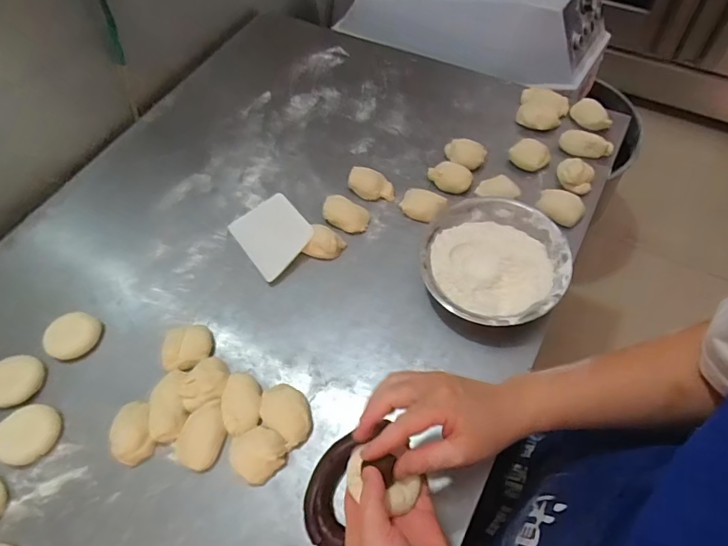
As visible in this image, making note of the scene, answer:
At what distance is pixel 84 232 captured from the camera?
75.0 cm

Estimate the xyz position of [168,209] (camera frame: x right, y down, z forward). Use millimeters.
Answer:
(-302, -99, 765)

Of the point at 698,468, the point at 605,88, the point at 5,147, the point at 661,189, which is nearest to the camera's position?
the point at 698,468

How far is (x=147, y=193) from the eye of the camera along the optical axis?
0.779 metres

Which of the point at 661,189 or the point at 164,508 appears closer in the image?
the point at 164,508

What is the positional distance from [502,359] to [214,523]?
377 mm

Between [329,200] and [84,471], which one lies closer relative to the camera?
[84,471]

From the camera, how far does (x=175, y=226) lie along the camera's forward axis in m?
0.747

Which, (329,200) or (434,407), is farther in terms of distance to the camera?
(329,200)

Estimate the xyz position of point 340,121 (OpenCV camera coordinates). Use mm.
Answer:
(-38, -268, 832)

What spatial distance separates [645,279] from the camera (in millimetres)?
1401

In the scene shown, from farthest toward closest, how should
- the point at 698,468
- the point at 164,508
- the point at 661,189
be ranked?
the point at 661,189 → the point at 164,508 → the point at 698,468

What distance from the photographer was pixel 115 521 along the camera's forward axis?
1.773 feet

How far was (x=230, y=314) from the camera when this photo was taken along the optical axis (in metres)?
0.648

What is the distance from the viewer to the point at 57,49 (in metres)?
0.766

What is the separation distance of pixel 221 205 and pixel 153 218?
0.102m

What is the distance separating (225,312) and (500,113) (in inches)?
21.85

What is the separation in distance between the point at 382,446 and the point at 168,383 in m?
0.327

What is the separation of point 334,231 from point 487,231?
22.3 centimetres

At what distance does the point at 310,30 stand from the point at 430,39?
0.869ft

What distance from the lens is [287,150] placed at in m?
0.805

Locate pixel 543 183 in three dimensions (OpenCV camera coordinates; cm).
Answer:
(28.8, -14.4, 71.9)

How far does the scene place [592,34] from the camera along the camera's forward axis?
0.931 m
